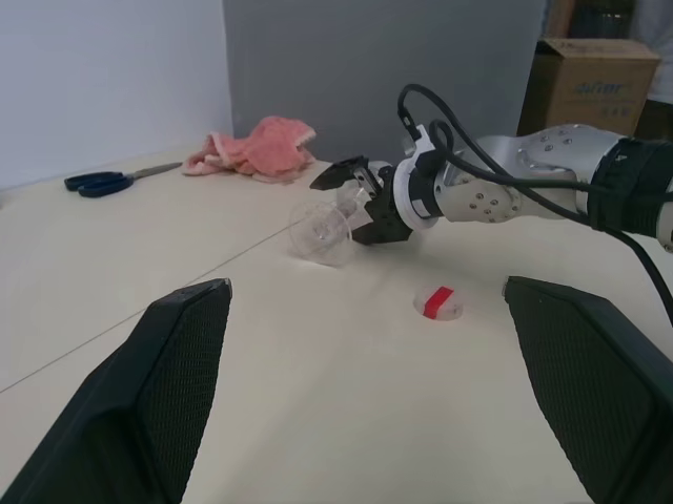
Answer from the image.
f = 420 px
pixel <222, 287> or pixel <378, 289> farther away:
pixel <378, 289>
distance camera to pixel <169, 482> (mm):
67
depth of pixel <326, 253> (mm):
456
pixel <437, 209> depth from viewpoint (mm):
379
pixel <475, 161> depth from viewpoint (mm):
321
